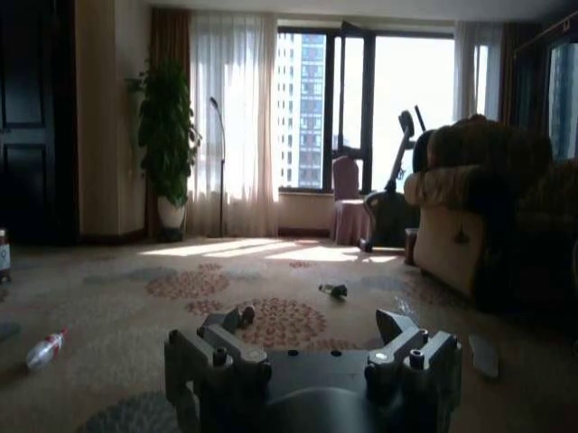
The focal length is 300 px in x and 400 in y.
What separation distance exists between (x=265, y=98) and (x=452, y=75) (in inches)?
108.76

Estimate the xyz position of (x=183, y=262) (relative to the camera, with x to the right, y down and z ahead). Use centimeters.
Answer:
(-97.2, 28.6, 260.1)

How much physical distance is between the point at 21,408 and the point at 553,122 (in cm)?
503.3

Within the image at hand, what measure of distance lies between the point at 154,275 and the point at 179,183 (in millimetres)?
1460

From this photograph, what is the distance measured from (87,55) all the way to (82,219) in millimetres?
1332

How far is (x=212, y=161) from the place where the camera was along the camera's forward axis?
409.8 centimetres

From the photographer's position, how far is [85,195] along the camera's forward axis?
3182 millimetres

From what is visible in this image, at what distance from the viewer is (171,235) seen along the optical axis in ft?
11.384

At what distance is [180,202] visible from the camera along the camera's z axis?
11.398ft

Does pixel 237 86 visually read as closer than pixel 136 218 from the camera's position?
No

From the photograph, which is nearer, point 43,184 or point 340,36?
point 43,184

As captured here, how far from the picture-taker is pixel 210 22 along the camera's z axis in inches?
159.13

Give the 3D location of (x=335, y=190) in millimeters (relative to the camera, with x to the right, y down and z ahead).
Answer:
(598, -310, 4119)

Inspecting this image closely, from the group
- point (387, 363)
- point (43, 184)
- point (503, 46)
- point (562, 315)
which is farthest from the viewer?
point (503, 46)

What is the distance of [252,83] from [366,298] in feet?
9.930

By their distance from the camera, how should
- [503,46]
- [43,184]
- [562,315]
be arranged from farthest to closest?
[503,46] > [43,184] > [562,315]

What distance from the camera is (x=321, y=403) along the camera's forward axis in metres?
0.107

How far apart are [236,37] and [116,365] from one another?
3.771 metres

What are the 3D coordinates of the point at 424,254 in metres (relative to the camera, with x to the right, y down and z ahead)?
(1.062, 0.210, 2.348)

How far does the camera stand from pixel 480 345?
4.208 feet

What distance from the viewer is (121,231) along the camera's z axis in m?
3.279

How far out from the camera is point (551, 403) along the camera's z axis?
3.238ft
